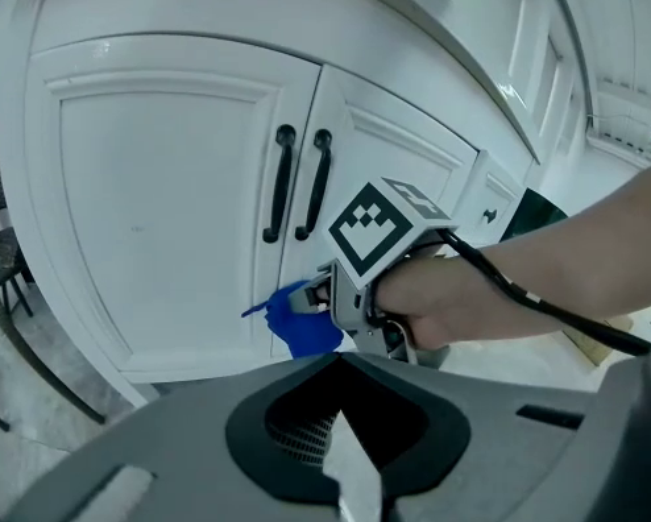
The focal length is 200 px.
Is the spot at (249, 162) or the spot at (309, 323) the nearer one? Answer: spot at (249, 162)
Compare the depth of the spot at (297, 129) and the spot at (281, 255). Which is farther? Answer: spot at (281, 255)
Compute the depth difference, the spot at (426, 99) minus the spot at (231, 92). I need it in centimeters. A rough figure will do. Digits only. Answer: 5
Estimate how far from the lens the spot at (214, 252) is. I need it in centimeters. A rough figure will do. Digits only. Answer: 21
I'm wondering how far the spot at (309, 323) is from the spot at (297, 129). I need it in centimeters. A rough figure will do. Digits only. Answer: 22
